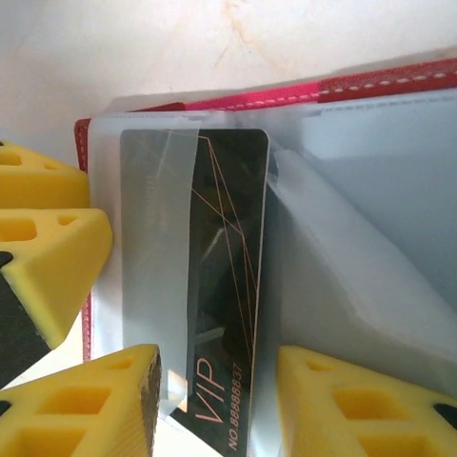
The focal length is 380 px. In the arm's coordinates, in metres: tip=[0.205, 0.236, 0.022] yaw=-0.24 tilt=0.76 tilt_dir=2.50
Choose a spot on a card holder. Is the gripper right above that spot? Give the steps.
Card holder: pixel (387, 81)
Where the gripper would land: (225, 359)
Offset right in the image ≈ 0.029 m
Offset up in the image ≈ 0.065 m
Image right, in the arm's axes = (cos(yaw), sin(yaw)) = (cos(-0.24), sin(-0.24)) = (0.971, -0.238)
Image up, in the arm's axes = (-sin(yaw), cos(yaw)) = (0.238, 0.971)
Move = offset right · image right + offset up · image up = 0.029 · (0.971, -0.238) + 0.065 · (0.238, 0.971) = (0.044, 0.056) m
New position = tip + move = (0.205, 0.236) + (0.044, 0.056) = (0.249, 0.292) m
Distance to move = √(0.044² + 0.056²) = 0.071 m
Lined up (within 0.02 m)? 0.071 ≥ 0.02, so no
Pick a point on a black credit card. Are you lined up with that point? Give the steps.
Black credit card: pixel (227, 287)
Where the gripper would land: (225, 359)
Offset right in the image ≈ -0.001 m
Offset up in the image ≈ 0.019 m
Image right, in the arm's axes = (cos(yaw), sin(yaw)) = (cos(-0.24), sin(-0.24)) = (0.971, -0.238)
Image up, in the arm's axes = (-sin(yaw), cos(yaw)) = (0.238, 0.971)
Move = offset right · image right + offset up · image up = -0.001 · (0.971, -0.238) + 0.019 · (0.238, 0.971) = (0.004, 0.019) m
New position = tip + move = (0.205, 0.236) + (0.004, 0.019) = (0.209, 0.255) m
Distance to move = √(0.004² + 0.019²) = 0.019 m
Lined up (within 0.02 m)? 0.019 < 0.02, so yes
